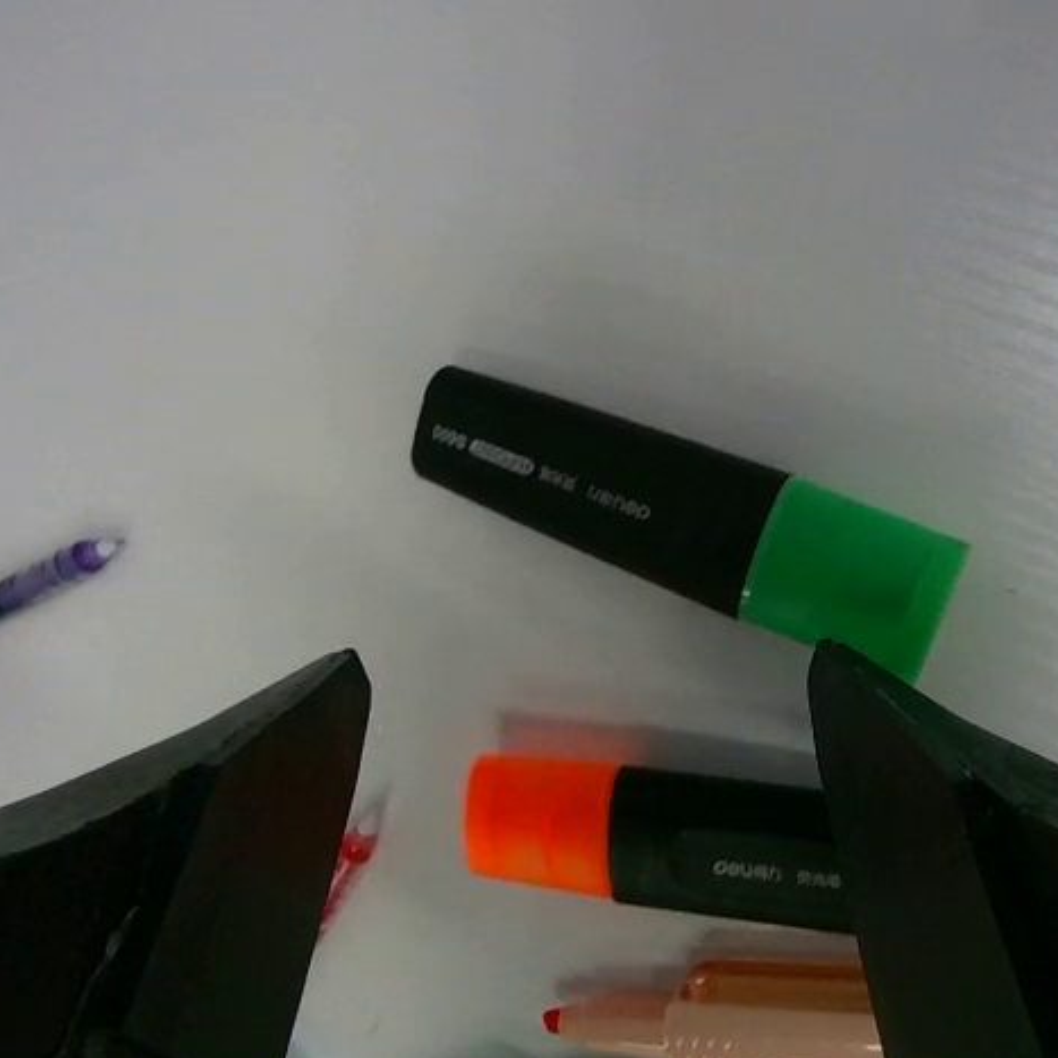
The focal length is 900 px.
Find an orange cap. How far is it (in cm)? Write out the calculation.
Position in the image: (535, 821)
Opposite edges: (535, 885), (546, 760)
Apparent size = √((546 − 535)² + (885 − 760)²) = 125 px
True size ≈ 2.4 cm
Depth = focal length × true size / apparent size = 900 × 2.4 / 125 = 17.3 cm
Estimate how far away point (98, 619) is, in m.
0.23
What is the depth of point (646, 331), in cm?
16.6
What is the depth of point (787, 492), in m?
0.15
